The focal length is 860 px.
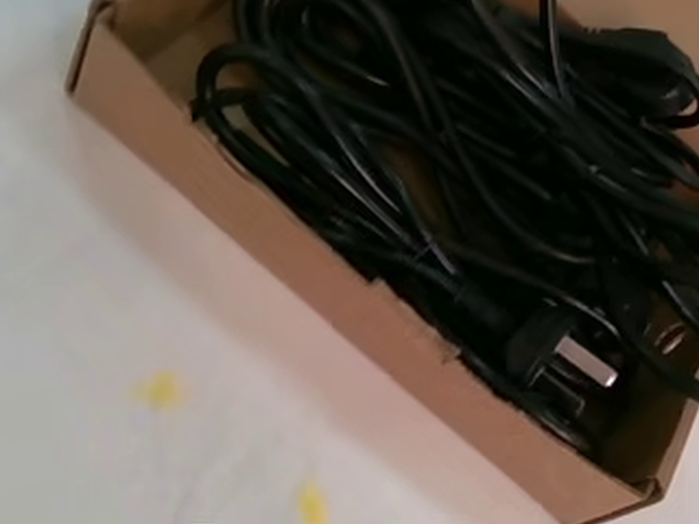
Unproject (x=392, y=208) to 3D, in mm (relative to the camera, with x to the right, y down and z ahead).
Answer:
(15, -19, 301)

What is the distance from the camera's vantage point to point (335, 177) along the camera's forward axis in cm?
28.7

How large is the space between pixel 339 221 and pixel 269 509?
9.7cm

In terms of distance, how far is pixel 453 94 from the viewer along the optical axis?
1.119 ft

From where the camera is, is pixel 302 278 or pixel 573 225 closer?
pixel 302 278

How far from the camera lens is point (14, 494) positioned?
253 millimetres

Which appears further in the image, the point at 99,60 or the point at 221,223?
the point at 221,223

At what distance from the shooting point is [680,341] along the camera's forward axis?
33.9cm

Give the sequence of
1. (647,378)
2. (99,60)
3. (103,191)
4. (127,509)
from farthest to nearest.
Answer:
(647,378) > (103,191) > (99,60) > (127,509)

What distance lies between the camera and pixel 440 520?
0.975 ft

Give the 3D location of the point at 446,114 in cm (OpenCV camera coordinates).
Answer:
(3.8, -5.8, 33.3)

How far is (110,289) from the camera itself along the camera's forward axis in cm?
28.8

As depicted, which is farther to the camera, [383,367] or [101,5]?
[383,367]

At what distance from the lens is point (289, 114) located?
291mm

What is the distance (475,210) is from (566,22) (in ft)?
0.38

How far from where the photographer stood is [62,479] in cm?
25.9

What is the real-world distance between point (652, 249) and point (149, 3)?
19.9cm

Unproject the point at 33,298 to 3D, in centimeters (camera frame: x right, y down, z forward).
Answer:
(-9.5, 1.0, 27.8)

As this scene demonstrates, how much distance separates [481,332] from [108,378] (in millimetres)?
119

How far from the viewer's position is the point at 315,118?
0.954 feet

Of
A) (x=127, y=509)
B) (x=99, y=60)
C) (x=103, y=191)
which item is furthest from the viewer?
(x=103, y=191)

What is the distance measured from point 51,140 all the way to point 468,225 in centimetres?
15.3

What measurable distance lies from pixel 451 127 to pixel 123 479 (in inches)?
6.67
